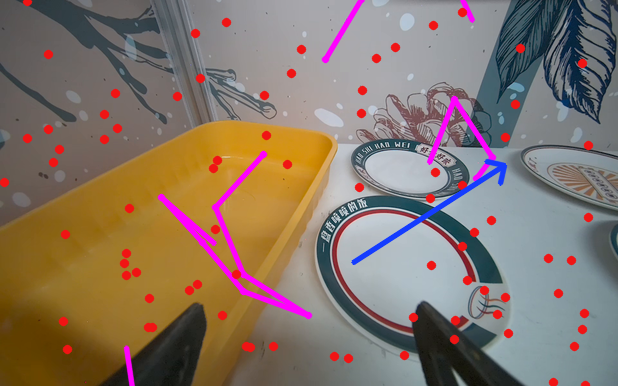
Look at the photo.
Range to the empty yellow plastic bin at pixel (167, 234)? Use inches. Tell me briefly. I'd say 10.7 in.
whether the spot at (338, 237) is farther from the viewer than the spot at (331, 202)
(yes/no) No
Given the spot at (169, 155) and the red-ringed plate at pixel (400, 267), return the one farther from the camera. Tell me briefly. The spot at (169, 155), I'd say.
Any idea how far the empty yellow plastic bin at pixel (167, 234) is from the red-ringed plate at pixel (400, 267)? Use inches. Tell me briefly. Roughly 11.0 in.
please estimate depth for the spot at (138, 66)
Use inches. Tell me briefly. Around 13.3 in.
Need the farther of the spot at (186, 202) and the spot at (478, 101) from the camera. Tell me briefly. It would be the spot at (478, 101).
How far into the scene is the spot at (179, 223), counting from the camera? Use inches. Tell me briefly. Close to 11.3 in.
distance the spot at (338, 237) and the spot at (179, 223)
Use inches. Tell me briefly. They're about 8.2 in apart.
